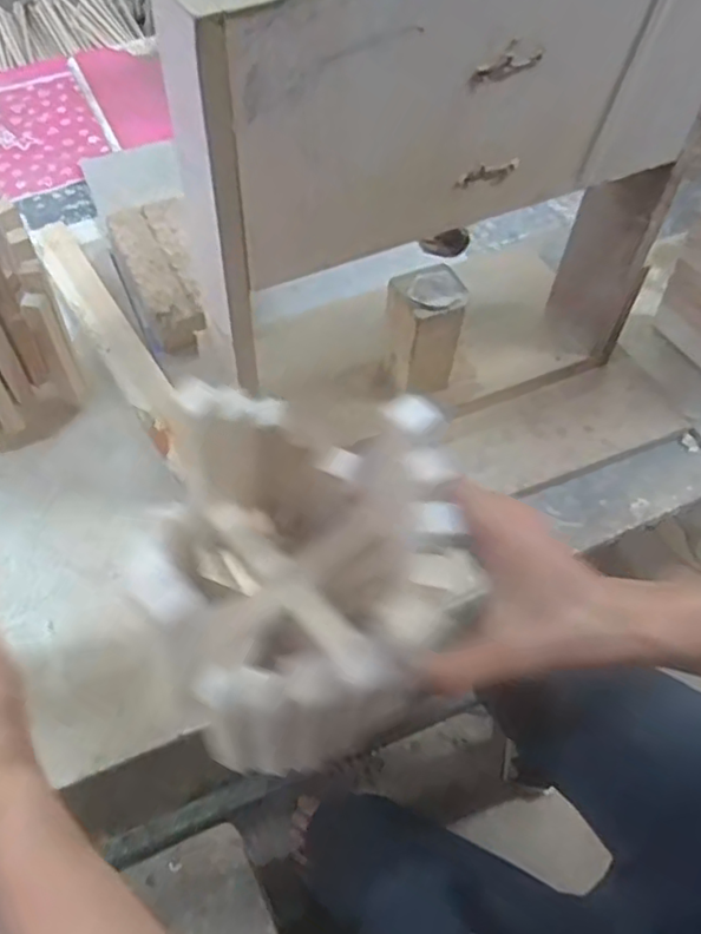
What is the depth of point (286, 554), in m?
0.297
